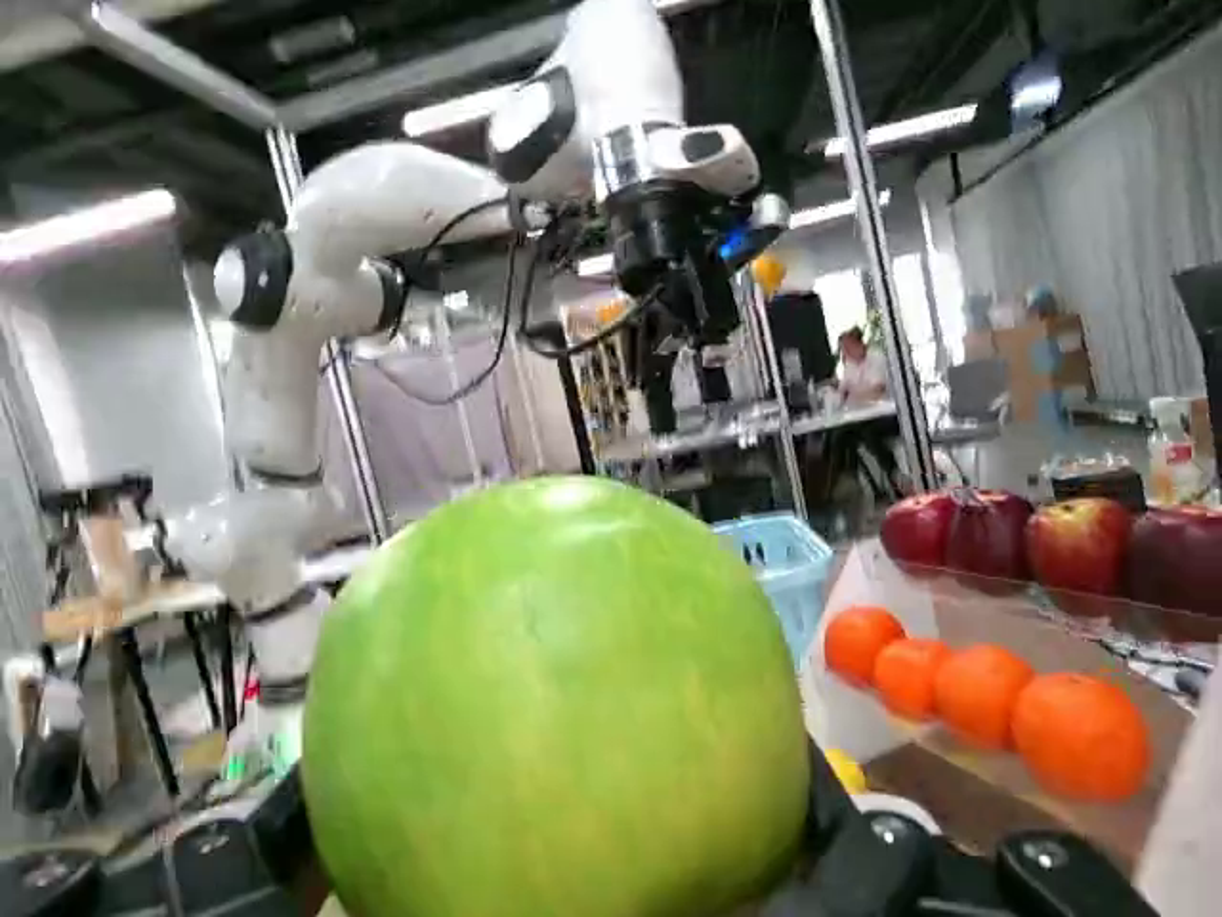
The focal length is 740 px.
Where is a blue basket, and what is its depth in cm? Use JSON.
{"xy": [778, 549], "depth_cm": 108.2}
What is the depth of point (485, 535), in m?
0.11
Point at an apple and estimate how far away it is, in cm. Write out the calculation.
Location: (913, 533)
Edges: (909, 564), (922, 494)
Apparent size = √((922 − 909)² + (564 − 494)²) = 71 px
True size ≈ 6.5 cm
Distance from the camera = focal length × true size / apparent size = 740 × 6.5 / 71 = 67.7 cm
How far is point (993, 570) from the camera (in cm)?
58.3
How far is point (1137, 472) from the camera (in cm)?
117.0
